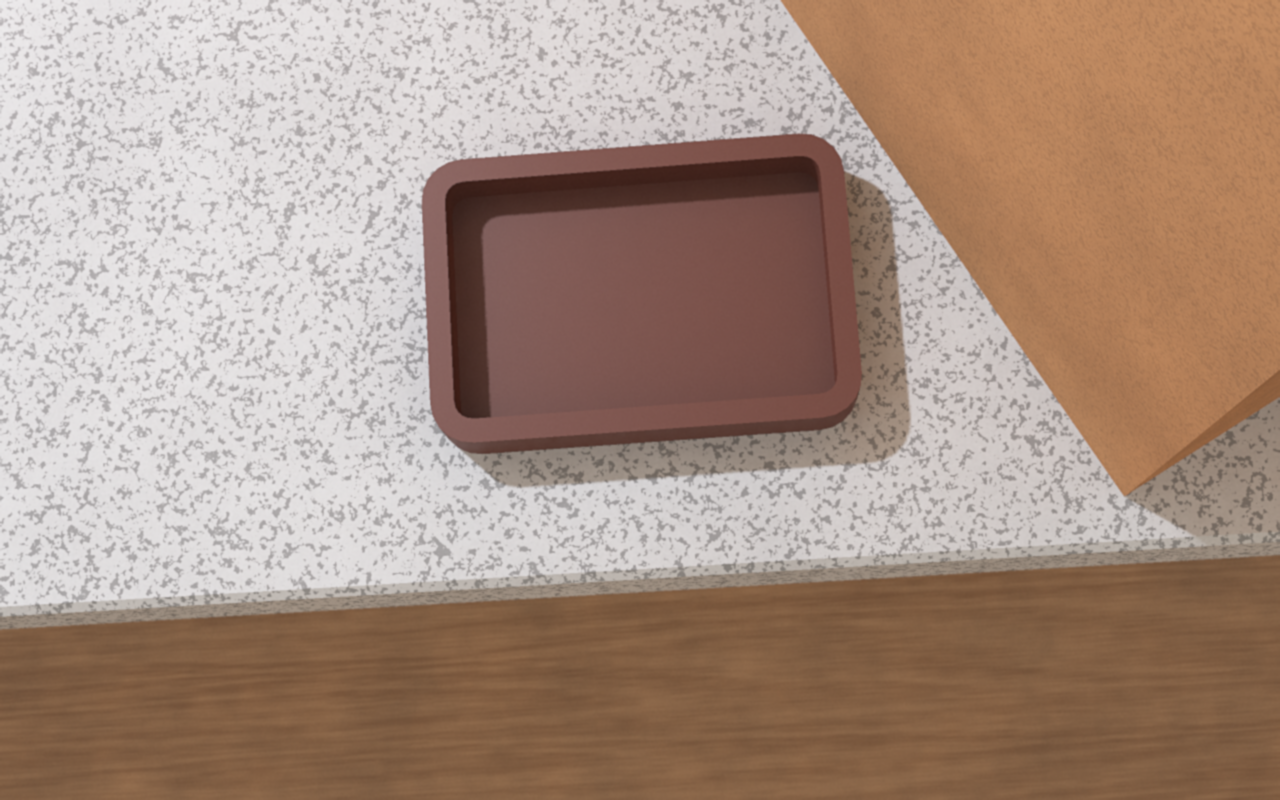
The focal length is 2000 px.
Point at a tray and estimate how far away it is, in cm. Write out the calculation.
Pixel: (640, 294)
Edges: (426, 311), (853, 278)
Apparent size = √((853 − 426)² + (311 − 278)²) = 428 px
True size ≈ 9.3 cm
Distance from the camera = focal length × true size / apparent size = 2000 × 9.3 / 428 = 43.5 cm
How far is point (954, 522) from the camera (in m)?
0.44
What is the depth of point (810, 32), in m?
0.45
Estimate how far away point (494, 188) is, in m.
0.45
